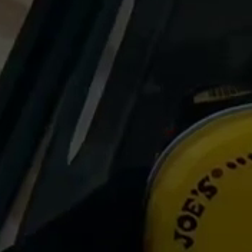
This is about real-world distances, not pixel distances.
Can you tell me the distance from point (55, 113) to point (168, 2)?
0.064 m

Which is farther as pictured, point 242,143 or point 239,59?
point 239,59

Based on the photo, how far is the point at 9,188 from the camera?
202 millimetres

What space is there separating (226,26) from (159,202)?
0.119 metres

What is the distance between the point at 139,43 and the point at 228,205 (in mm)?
119

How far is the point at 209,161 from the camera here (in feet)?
0.272

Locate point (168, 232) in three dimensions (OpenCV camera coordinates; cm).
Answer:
(0.8, 2.0, 8.6)

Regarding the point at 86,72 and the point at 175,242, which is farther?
the point at 86,72

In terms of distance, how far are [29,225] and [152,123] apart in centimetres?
6.9

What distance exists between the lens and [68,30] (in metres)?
0.184

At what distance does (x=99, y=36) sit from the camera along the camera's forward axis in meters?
0.189

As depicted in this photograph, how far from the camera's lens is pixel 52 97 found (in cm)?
19.0

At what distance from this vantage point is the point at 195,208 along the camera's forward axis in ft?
0.277

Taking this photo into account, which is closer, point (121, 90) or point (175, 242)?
point (175, 242)

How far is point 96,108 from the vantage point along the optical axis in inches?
7.69

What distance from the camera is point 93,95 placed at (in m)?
0.194

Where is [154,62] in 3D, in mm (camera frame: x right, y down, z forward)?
(12, -26, 192)

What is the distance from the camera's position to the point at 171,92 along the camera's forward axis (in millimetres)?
192

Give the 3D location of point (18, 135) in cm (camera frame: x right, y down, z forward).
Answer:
(-4.1, 0.3, 19.2)

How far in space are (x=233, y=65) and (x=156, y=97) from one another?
0.115 ft

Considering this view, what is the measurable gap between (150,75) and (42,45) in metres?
0.044
